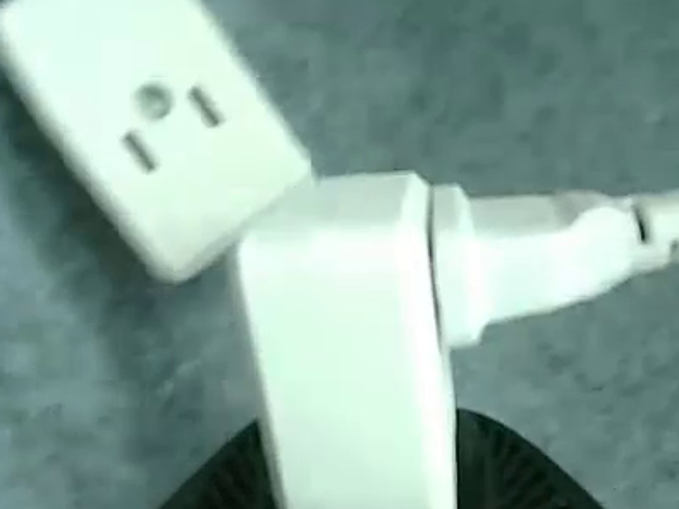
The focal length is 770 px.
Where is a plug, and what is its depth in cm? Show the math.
Location: (164, 122)
Endpoints: (53, 143), (216, 24)
Size in the image = sqrt((216 - 53)^2 + (143 - 24)^2) = 202 px
Actual size ≈ 3.2 cm
Depth = focal length * actual size / size in the image = 770 * 3.2 / 202 = 12.2 cm
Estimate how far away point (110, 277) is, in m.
0.15
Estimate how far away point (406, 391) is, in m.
0.10
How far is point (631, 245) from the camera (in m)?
0.11
